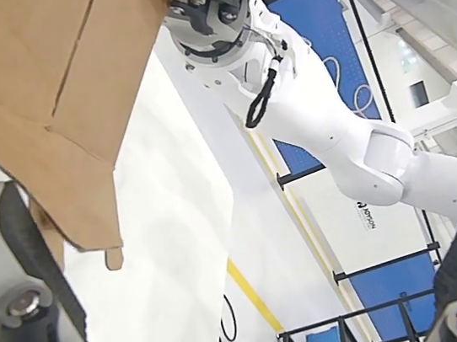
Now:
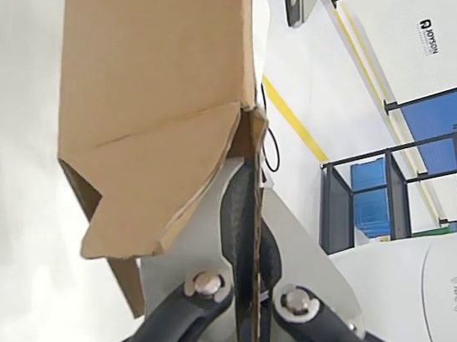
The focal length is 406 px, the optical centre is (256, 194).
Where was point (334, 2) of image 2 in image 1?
[282, 185]
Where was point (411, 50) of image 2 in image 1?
[353, 226]
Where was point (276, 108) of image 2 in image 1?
[234, 280]
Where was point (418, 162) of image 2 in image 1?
[370, 330]
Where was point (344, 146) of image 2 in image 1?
[298, 315]
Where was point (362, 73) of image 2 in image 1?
[311, 246]
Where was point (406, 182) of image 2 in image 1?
out of view
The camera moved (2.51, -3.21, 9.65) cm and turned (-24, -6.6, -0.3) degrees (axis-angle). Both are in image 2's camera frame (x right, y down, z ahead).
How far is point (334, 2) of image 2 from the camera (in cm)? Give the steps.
In image 1: (282, 185)
Lens distortion: small
Corrected for the turn = (282, 185) rotated by (24, 6.6, 0.3) degrees = (336, 1)
Disparity in x = 336 - 334 = 2 px, too small to triangulate
Estimated depth: about 339.8 cm
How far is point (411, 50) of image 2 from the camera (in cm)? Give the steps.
In image 1: (353, 226)
Lens distortion: small
Corrected for the turn = (353, 226) rotated by (24, 6.6, 0.3) degrees = (412, 49)
Disparity in x = 412 - 411 = 1 px, too small to triangulate
Estimated depth: about 355.4 cm
